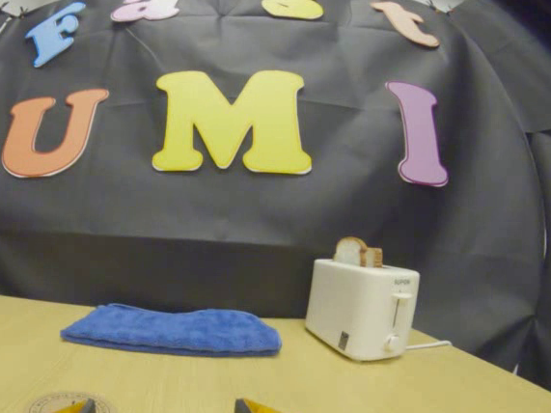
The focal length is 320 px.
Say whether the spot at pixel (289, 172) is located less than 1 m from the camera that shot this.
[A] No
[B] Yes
B
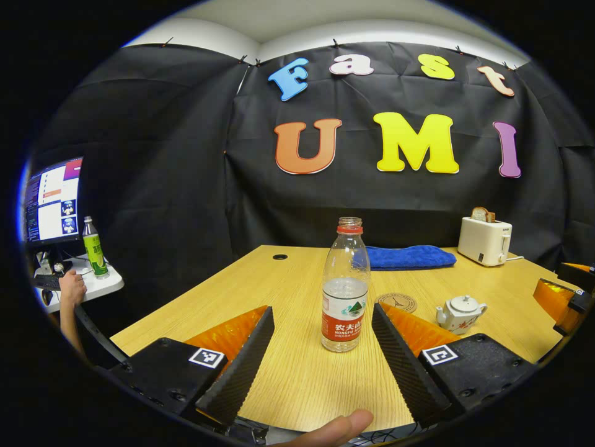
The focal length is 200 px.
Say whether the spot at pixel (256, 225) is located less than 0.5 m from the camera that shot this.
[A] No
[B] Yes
A
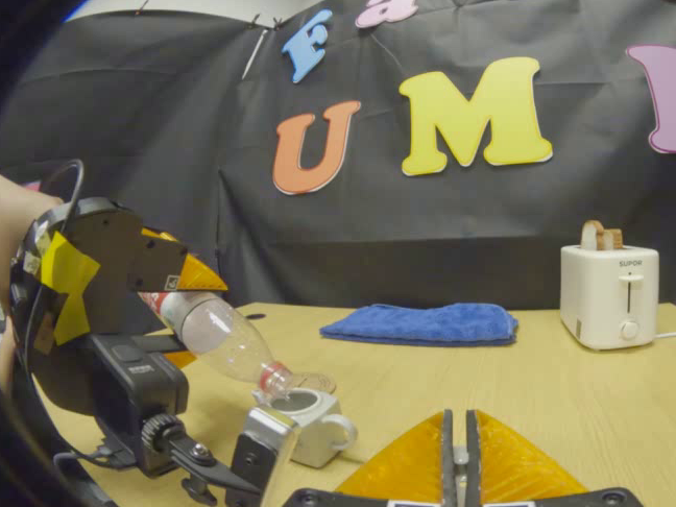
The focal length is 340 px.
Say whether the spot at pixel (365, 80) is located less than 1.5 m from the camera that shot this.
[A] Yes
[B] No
A
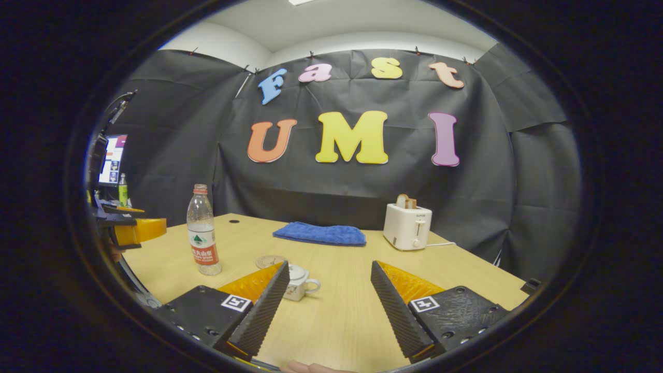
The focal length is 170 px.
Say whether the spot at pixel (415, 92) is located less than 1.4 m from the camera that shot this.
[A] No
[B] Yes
B
